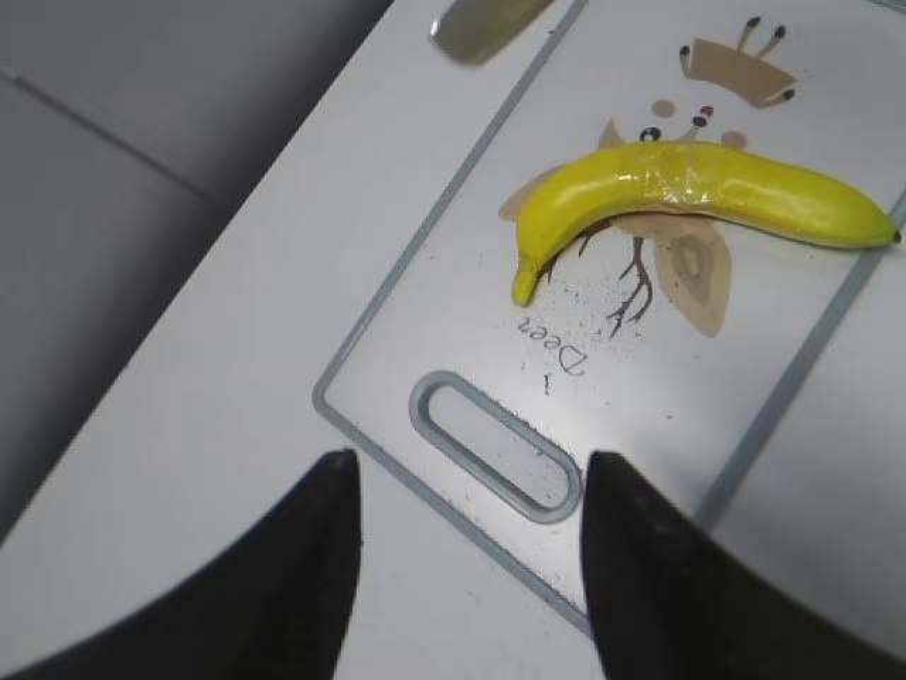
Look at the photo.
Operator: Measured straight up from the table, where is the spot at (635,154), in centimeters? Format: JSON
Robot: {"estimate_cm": 4}
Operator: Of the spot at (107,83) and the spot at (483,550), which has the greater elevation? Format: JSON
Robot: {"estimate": "spot at (107,83)"}
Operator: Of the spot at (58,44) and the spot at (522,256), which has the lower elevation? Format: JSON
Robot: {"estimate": "spot at (522,256)"}
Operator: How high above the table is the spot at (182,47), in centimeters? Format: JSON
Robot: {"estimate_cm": 6}
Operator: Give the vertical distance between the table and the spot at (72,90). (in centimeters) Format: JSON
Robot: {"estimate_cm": 10}
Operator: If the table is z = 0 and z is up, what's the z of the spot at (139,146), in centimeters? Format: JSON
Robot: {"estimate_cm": 5}
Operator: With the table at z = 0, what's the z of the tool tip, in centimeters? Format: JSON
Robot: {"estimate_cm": 26}
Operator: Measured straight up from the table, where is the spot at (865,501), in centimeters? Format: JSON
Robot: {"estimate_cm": 0}
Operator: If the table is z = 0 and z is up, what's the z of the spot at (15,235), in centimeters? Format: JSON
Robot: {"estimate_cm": 9}
